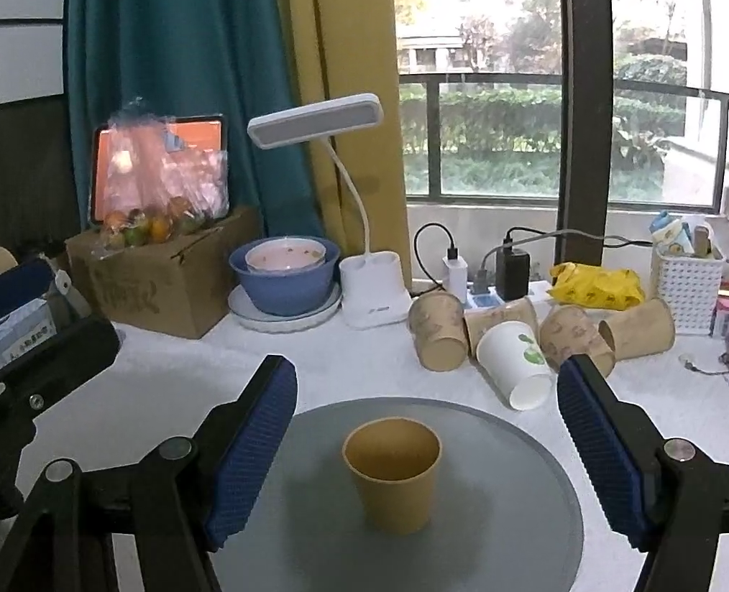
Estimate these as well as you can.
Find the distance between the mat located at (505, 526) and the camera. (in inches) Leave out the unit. 12.3
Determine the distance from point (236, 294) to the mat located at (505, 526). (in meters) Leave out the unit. 0.514
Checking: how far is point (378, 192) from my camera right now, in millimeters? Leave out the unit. 629
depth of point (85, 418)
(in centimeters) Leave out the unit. 44.5
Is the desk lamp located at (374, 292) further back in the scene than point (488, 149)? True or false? False.
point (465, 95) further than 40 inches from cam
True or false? True.
